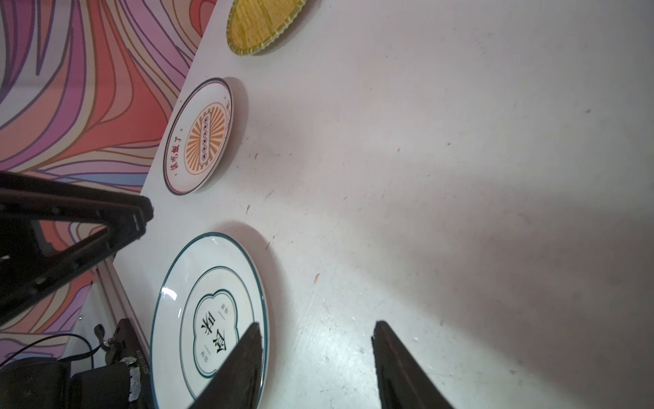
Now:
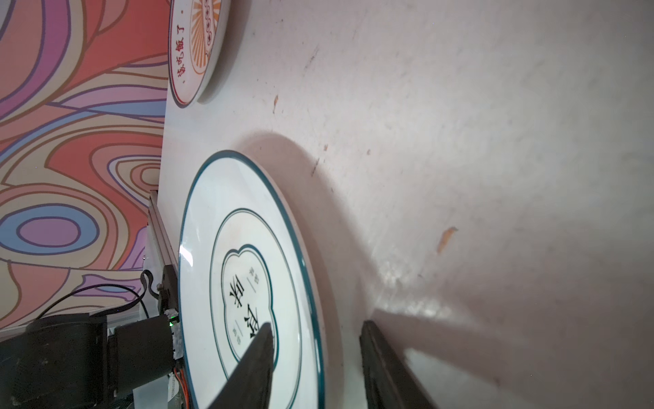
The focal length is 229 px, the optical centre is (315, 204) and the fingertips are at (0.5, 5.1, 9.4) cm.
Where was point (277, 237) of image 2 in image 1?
[244, 282]
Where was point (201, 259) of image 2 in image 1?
[176, 304]
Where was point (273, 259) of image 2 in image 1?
[240, 297]
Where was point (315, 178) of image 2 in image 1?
[267, 251]
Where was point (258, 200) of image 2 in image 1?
[232, 261]
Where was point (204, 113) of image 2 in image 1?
[192, 201]
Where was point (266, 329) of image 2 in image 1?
[254, 328]
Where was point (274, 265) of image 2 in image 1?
[240, 300]
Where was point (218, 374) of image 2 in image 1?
[183, 396]
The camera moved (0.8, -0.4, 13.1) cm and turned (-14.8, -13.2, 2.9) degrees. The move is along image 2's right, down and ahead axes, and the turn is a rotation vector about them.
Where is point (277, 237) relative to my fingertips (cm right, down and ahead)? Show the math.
Same point in image 1: (244, 282)
Lens distortion: small
With the camera's turn undone = (244, 282) rotated by (14.8, 13.2, -2.9) degrees = (303, 220)
Shift in x = 303 - 277 = 26 px
Pixels from centre = 303 - 315 = -12 px
Depth = (focal length * move right - pixels from centre * move ahead) / shift = (229 * 0.8 - (-12) * 13.1) / 26 = (183.2 - (-157.2)) / 26 = 340.4 / 26 = 13.1 cm
Right of the camera: about -2.2 cm
Down from the camera: about 1.7 cm
Offset = (right, down, depth) - fingertips = (-2.2, 1.7, 13.1) - (0.5, 5.1, 9.4) = (-2.7, -3.4, 3.7) cm
Would the fingertips close on that exact spot? no
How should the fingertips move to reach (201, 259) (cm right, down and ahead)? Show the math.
Same point in image 1: (176, 304)
Lens distortion: small
With the camera's turn undone = (176, 304) rotated by (14.8, 13.2, -2.9) degrees = (250, 238)
Shift in x = 250 - 201 = 49 px
Pixels from centre = 250 - 315 = -65 px
Depth = (focal length * move right - pixels from centre * move ahead) / shift = (229 * 0.8 - (-65) * 13.1) / 49 = (183.2 - (-851.5)) / 49 = 1034.7 / 49 = 21.1 cm
Right of the camera: about -10.6 cm
Down from the camera: about 4.7 cm
Offset = (right, down, depth) - fingertips = (-10.6, 4.7, 21.1) - (0.5, 5.1, 9.4) = (-11.1, -0.4, 11.7) cm
Would the fingertips close on that exact spot? no
